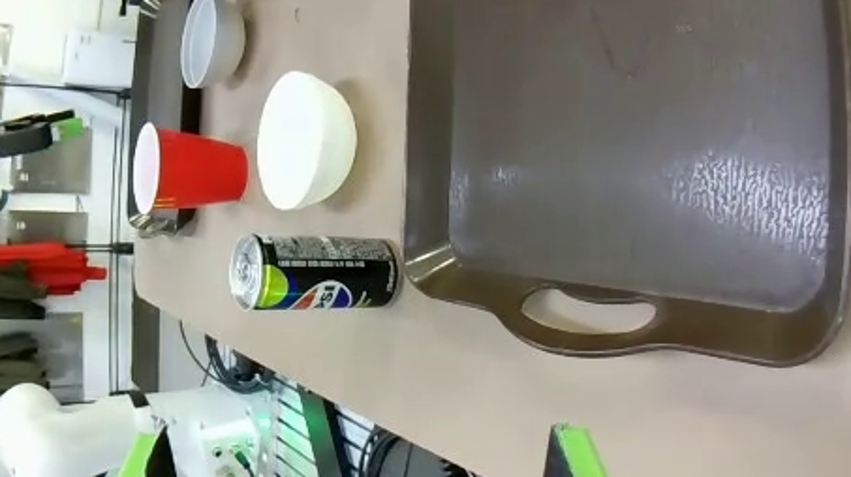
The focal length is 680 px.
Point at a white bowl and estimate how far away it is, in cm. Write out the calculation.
Position in the image: (307, 126)
Edges: (307, 74), (307, 205)
Apparent size = 205 − 74 = 131 px
Real size ≈ 10.4 cm
Depth = focal length × real size / apparent size = 680 × 10.4 / 131 = 54.0 cm
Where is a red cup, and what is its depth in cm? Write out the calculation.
Position in the image: (185, 171)
Edges: (190, 134), (190, 207)
Apparent size = 207 − 134 = 73 px
Real size ≈ 7.9 cm
Depth = focal length × real size / apparent size = 680 × 7.9 / 73 = 73.6 cm
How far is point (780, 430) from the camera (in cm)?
25.5
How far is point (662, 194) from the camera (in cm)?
31.1
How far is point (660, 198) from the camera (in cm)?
31.2
